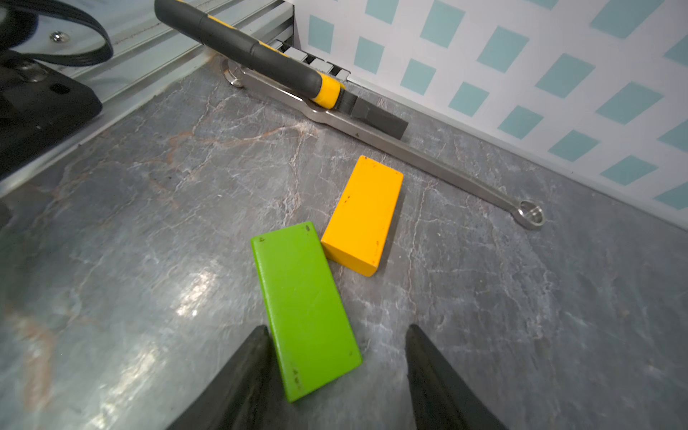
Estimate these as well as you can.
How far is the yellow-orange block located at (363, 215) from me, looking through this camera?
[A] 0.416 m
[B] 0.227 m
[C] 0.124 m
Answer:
C
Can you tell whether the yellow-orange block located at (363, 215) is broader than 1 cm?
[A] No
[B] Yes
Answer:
B
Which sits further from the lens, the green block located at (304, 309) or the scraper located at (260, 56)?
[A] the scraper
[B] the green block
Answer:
A
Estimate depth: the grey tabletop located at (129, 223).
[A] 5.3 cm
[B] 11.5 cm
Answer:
B
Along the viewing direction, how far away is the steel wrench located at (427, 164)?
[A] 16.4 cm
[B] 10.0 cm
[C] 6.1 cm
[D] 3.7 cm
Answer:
A
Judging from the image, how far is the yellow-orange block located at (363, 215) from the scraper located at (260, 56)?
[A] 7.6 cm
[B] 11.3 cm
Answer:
B
